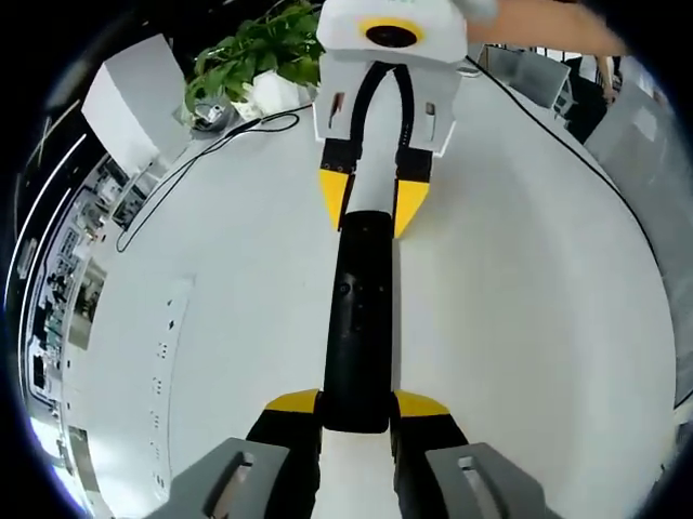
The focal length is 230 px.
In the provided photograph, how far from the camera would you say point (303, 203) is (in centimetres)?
22.5

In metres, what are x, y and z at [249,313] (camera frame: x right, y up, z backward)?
(-0.093, -0.030, -0.177)

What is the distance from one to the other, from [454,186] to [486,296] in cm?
11.3

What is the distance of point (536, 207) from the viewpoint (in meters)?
0.16

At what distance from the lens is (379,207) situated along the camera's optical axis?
0.652 ft

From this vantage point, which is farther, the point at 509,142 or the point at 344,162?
the point at 509,142

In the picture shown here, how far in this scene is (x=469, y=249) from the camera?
16.0 cm

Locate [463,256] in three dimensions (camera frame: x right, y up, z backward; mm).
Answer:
(78, 16, -159)

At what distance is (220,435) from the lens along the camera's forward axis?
13.0cm

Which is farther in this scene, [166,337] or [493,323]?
[166,337]

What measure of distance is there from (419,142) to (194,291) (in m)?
0.26

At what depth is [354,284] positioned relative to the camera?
0.474 ft

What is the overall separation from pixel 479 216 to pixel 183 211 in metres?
0.45

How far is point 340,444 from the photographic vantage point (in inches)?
4.60

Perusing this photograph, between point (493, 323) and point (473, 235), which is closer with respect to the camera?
point (493, 323)

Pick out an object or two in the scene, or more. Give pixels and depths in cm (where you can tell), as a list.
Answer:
- black cable (199, 158)
- green leafy plant (250, 60)
- black remote (360, 313): 13.4 cm
- white table (520, 324): 12.6 cm
- white pot (276, 96): 38.4 cm

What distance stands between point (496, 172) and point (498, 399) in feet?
0.70

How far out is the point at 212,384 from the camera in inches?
6.01
